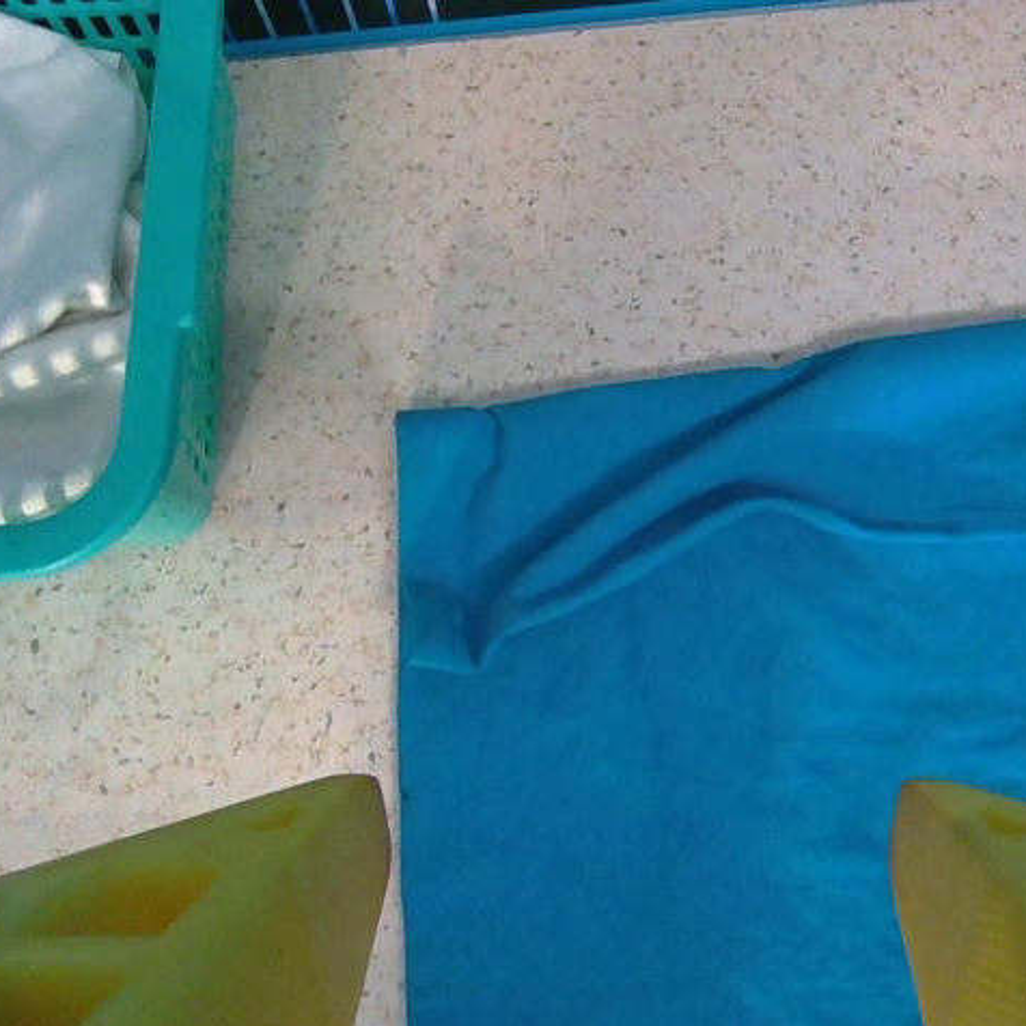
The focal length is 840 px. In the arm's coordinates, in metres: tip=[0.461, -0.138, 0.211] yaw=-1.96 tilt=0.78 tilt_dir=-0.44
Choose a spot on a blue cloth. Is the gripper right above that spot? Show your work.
Blue cloth: pixel (714, 608)
Going straight down, the gripper lands at: (612, 798)
Gap right in the image ≈ 0.034 m
Gap up in the image ≈ 0.064 m
Image right, in the arm's axes = (cos(yaw), sin(yaw)) = (cos(-1.96), sin(-1.96)) = (-0.379, -0.925)
Image up, in the arm's axes = (-sin(yaw), cos(yaw)) = (0.925, -0.379)
Move = gap right * image right + gap up * image up = 0.034 * (-0.379, -0.925) + 0.064 * (0.925, -0.379) = (0.046, -0.056) m
Goal = tip + move = (0.461, -0.138) + (0.046, -0.056) = (0.507, -0.194) m
Distance to move = sqrt(0.046^2 + (-0.056)^2) = 0.072 m
Lined up (within 0.02 m)? 0.072 >= 0.02, so no
